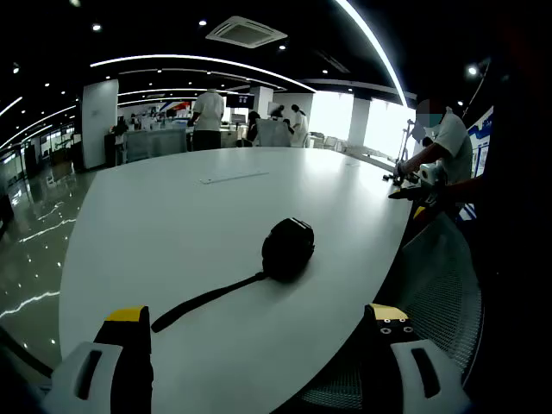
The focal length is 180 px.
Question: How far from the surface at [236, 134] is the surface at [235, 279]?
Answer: 3853 mm

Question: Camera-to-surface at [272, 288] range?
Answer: 266 mm

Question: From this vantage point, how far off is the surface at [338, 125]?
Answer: 5356 mm

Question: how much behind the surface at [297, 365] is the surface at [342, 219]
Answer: 322 mm

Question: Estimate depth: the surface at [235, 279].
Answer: 272 mm

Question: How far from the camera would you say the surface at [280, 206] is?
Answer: 509 mm

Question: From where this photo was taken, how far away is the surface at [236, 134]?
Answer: 3574 mm

